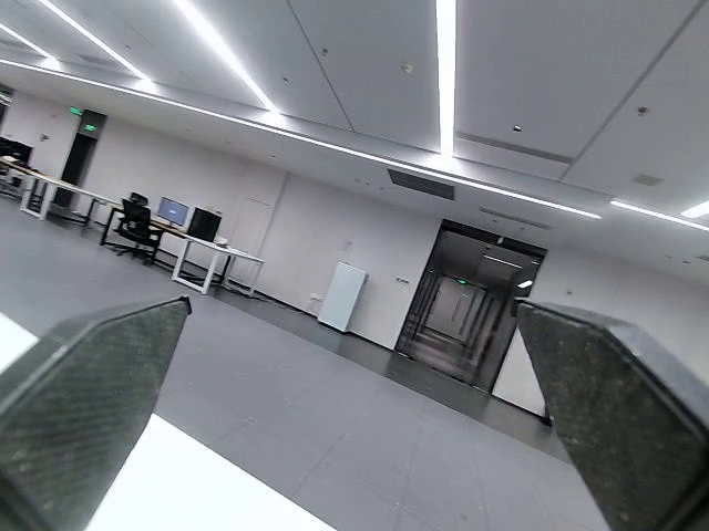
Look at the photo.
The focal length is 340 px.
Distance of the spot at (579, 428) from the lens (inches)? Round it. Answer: 3 inches.
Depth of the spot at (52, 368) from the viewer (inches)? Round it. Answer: 2 inches.
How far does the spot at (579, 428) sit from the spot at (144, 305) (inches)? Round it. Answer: 4 inches.
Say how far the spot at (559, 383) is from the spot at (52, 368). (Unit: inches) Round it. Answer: 4 inches.
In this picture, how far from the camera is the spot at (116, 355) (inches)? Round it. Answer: 3 inches.
